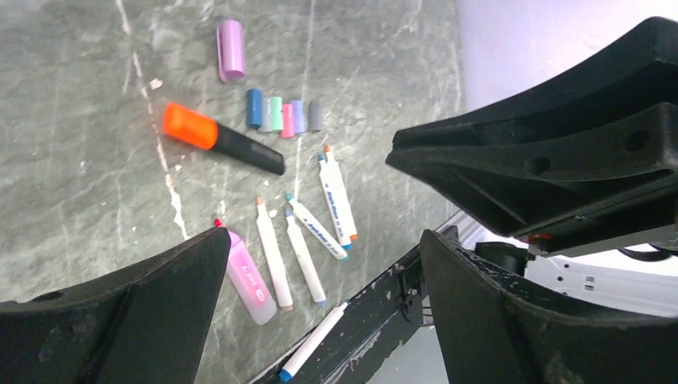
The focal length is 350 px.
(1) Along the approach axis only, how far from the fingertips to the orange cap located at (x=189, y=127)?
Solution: 0.105 meters
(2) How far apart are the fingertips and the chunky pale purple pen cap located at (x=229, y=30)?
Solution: 0.201 meters
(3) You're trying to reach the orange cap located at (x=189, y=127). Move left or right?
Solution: left
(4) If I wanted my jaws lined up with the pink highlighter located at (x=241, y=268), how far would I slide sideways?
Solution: 0.073 meters left
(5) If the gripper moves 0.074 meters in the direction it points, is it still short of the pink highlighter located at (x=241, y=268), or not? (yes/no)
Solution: no
